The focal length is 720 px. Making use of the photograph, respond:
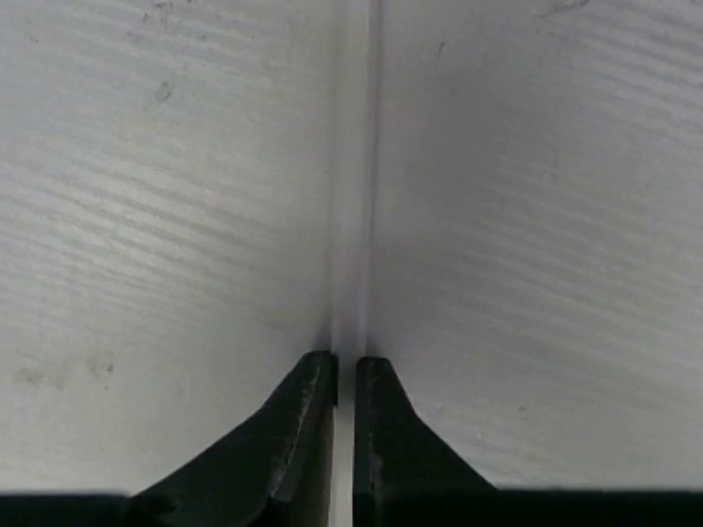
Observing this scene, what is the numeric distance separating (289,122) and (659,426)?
0.330ft

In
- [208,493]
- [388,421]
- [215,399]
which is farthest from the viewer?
[215,399]

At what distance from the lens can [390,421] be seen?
0.103 m

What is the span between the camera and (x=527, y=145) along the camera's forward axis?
0.409 ft

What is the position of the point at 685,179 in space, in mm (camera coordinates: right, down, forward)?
(60, -15, 126)

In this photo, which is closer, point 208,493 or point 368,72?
point 208,493

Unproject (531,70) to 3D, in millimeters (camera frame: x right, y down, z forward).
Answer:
(30, -32, 119)

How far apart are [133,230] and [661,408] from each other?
113 millimetres

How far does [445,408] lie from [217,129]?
2.86 inches

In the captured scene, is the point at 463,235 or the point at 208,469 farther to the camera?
the point at 463,235

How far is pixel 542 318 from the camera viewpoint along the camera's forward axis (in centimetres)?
14.0

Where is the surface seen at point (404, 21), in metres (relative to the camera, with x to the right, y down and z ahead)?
(0.009, -0.039, 0.117)

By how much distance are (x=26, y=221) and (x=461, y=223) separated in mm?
80

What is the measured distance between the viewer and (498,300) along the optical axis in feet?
0.453

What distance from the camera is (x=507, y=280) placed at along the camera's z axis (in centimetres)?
13.6

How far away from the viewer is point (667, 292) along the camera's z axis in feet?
0.447

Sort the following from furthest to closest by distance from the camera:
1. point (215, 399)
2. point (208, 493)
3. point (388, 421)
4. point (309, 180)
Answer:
point (215, 399)
point (309, 180)
point (388, 421)
point (208, 493)

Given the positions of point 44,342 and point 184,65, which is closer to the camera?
point 184,65

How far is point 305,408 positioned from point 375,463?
0.027m

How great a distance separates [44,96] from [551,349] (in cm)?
10.5

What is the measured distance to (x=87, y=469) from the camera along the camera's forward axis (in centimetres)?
15.9

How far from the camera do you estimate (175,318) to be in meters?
0.142

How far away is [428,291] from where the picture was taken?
137 mm
